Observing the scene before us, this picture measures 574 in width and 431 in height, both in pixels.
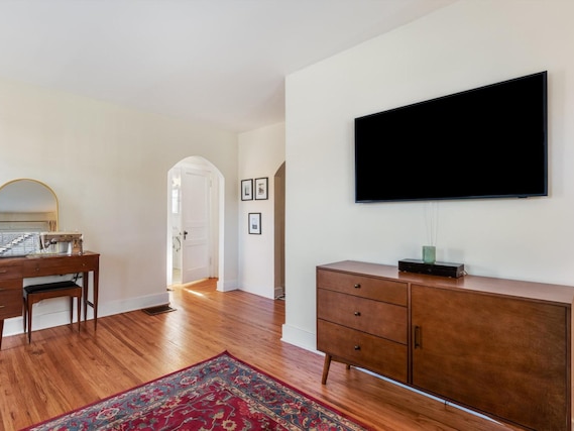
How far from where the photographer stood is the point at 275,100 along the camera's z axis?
371 cm

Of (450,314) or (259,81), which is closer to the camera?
(450,314)

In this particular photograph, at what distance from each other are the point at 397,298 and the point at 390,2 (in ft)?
6.20

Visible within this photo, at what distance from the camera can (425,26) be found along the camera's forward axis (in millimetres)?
2182

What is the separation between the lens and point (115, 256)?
3.88 m

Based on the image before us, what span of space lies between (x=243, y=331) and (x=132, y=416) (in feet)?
4.91

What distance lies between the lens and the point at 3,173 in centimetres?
311

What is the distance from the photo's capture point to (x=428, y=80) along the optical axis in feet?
7.15

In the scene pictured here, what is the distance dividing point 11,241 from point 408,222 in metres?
3.74

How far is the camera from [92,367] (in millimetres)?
2479

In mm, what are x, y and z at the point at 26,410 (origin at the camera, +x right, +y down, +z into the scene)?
(-1647, 1231, 1934)

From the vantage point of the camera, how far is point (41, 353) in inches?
107

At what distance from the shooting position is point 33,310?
329cm

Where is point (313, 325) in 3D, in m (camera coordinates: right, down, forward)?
(0.24, 1.01, 2.85)

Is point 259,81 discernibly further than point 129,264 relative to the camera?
No

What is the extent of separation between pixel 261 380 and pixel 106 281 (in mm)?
2556

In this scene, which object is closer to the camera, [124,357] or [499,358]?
[499,358]

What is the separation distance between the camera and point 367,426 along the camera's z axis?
71.5 inches

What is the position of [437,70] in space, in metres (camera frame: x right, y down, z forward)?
(1.03, -1.00, 2.14)

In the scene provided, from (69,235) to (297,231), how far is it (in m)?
2.42

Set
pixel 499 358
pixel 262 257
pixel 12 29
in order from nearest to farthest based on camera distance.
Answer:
pixel 499 358 < pixel 12 29 < pixel 262 257

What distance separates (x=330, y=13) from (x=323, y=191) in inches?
53.0

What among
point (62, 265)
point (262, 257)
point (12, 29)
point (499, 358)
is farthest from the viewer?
point (262, 257)
